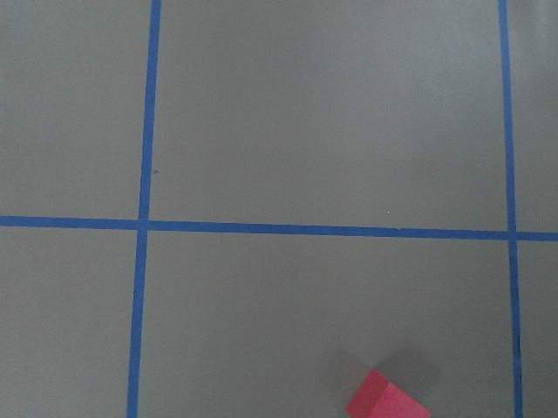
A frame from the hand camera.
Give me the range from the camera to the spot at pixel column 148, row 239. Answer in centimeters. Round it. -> Around 41 cm.
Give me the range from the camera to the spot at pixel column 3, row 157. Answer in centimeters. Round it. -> Around 40 cm.
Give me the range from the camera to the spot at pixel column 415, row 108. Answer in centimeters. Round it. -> Around 46 cm.
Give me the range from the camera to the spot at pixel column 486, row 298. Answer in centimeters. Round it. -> Around 45 cm.
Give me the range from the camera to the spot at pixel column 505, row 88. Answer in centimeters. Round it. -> Around 47 cm.
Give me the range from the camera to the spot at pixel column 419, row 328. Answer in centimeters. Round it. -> Around 44 cm.
